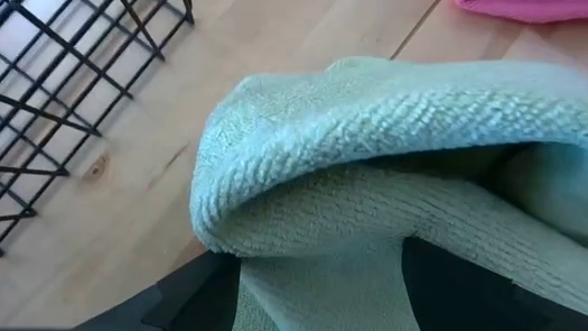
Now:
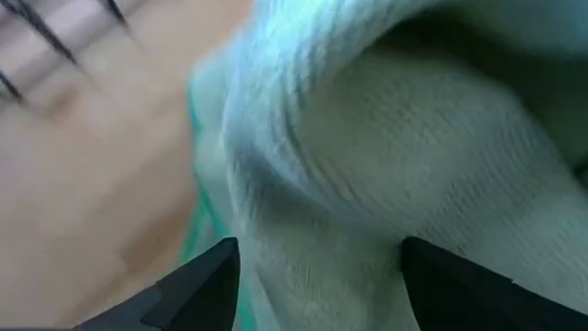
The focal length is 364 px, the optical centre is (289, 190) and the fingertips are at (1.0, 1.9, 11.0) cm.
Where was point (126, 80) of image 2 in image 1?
[141, 140]
